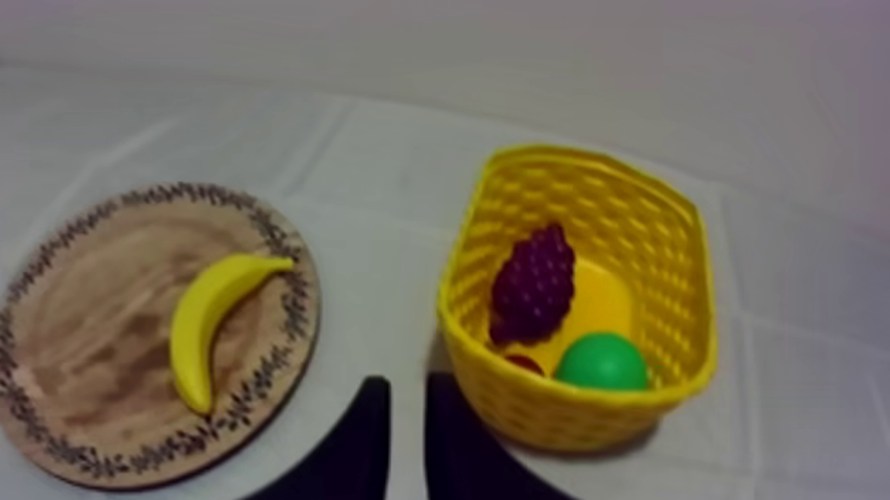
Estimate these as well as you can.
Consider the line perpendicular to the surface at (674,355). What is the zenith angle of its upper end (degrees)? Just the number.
77
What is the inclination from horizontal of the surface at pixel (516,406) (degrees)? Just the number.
82
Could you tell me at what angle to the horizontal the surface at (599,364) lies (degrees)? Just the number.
20
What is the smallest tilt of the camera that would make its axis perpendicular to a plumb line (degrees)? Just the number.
46
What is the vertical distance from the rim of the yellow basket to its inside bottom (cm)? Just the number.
10.1
